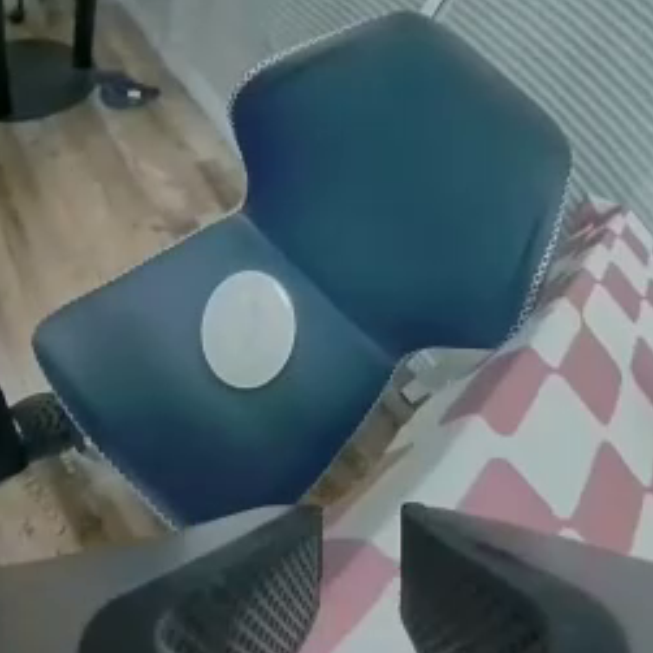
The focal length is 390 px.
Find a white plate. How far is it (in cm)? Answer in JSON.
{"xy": [251, 326], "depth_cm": 54.4}
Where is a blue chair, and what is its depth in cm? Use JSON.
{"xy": [391, 175], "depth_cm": 48.8}
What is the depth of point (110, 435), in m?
0.41
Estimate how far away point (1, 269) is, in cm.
79.2
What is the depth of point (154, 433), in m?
0.43
